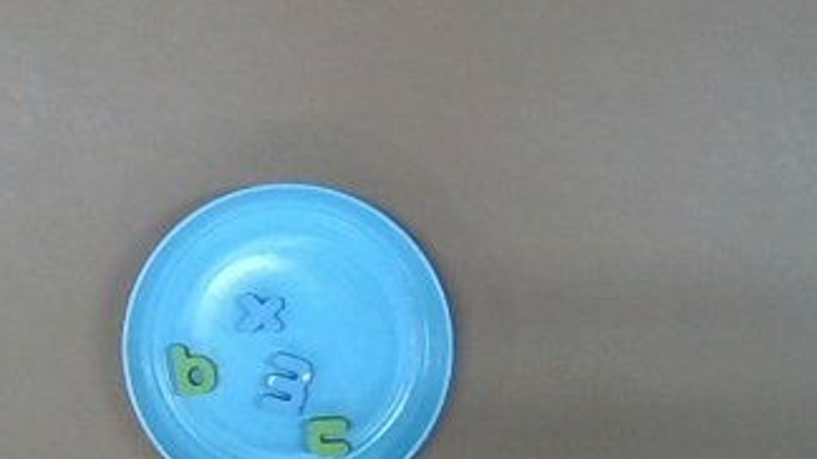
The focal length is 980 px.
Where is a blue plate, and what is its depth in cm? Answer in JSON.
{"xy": [288, 326], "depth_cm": 61.1}
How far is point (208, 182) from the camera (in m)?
0.618
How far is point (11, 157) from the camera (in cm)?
61.9
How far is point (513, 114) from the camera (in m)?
0.615
